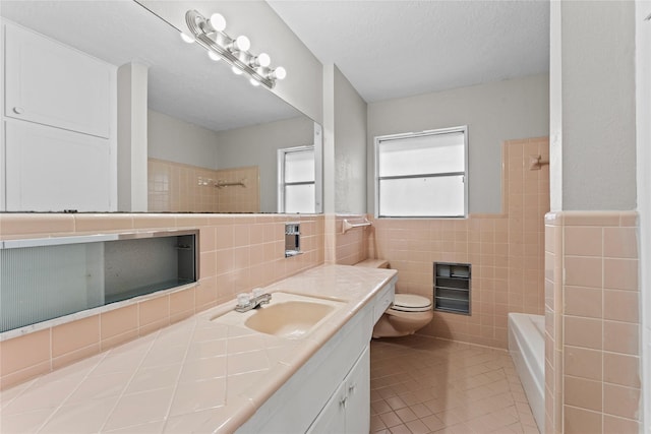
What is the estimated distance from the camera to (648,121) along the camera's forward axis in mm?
831

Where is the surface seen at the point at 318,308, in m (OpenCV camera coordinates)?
(-0.03, 0.42, 1.25)

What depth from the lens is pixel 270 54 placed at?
1.63 m

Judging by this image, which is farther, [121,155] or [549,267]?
[549,267]

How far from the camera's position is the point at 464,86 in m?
2.57

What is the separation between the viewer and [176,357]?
726 mm

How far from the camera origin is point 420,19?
175cm

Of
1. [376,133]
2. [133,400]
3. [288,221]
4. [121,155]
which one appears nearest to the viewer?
[133,400]

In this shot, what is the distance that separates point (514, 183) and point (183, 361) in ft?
8.98

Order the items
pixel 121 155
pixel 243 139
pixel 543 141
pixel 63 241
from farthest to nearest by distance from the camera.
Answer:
1. pixel 543 141
2. pixel 243 139
3. pixel 121 155
4. pixel 63 241

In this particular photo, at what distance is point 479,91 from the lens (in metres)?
2.53

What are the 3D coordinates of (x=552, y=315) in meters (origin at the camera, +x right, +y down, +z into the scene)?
(0.83, 0.36, 0.99)

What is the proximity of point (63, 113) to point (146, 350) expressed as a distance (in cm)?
68

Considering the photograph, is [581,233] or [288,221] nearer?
[581,233]

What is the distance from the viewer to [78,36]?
75 centimetres

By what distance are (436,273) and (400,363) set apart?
36.6 inches

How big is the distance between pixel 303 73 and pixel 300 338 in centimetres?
181

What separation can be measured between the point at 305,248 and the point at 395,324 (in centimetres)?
113

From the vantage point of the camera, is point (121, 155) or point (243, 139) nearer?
point (121, 155)

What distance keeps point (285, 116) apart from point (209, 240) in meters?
0.97

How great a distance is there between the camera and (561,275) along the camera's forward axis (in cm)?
95

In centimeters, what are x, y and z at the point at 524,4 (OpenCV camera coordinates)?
(120, -128, 163)

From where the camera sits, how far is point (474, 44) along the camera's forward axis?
1.98 meters
